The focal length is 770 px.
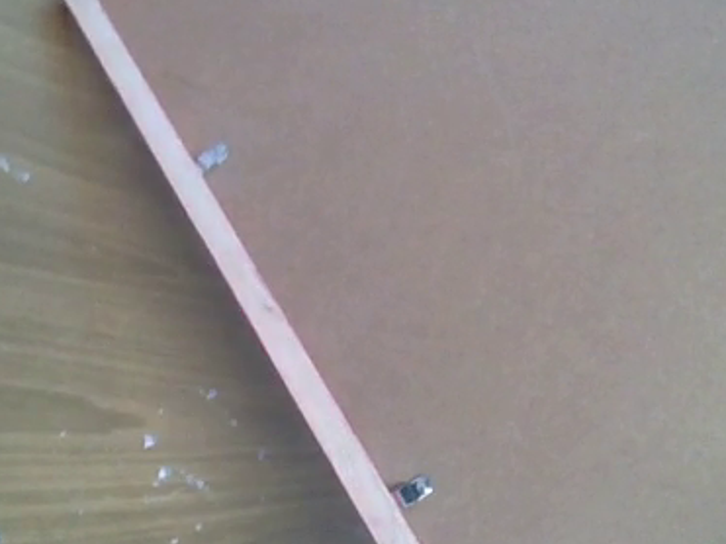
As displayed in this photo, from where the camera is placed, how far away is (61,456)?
0.29 m

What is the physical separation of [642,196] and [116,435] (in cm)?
25.8

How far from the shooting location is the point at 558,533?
0.999 feet

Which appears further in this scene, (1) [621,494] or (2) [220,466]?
(2) [220,466]

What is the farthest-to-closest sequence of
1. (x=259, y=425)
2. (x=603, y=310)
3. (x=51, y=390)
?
(x=259, y=425), (x=603, y=310), (x=51, y=390)

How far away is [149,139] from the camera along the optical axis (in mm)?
353

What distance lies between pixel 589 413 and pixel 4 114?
28.7cm

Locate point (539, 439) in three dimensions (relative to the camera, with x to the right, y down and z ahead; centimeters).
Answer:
(7.2, 6.9, 31.9)

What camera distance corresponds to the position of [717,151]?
37.7 cm

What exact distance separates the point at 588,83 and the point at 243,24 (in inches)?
6.66

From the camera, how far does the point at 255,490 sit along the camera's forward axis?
1.173 ft

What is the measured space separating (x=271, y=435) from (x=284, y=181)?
0.13 m

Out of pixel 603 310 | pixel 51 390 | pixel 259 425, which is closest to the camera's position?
pixel 51 390

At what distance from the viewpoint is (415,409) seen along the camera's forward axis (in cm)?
31.9

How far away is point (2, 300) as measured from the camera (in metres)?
0.30

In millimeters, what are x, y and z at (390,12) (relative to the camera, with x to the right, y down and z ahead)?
(13, -128, 393)

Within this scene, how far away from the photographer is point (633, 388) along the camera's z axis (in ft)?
1.08

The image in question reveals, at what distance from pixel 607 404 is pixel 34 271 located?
248 millimetres

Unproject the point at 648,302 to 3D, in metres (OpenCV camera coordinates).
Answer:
(0.124, 0.014, 0.345)

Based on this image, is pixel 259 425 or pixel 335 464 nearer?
pixel 335 464

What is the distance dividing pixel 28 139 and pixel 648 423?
0.30 metres

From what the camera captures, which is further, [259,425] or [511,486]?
[259,425]

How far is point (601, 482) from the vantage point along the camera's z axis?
31.4 centimetres
